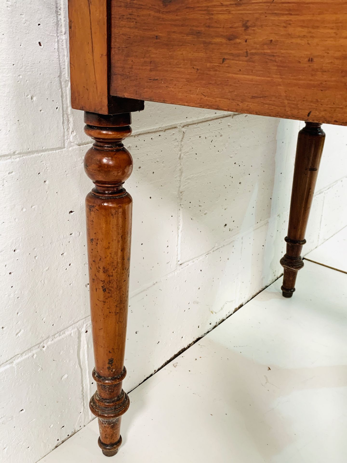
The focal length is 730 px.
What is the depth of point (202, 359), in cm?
111.3
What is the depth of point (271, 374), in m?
1.08
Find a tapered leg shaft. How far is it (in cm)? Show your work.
Location: (110, 267)
Endpoints: (107, 117), (110, 455)
Apparent size = √((110 − 107)² + (455 − 117)²) = 338 px
Physical size ≈ 37.0 cm
Depth = focal length × physical size / apparent size = 730 × 37.0 / 338 = 79.9 cm
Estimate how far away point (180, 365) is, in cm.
109.8
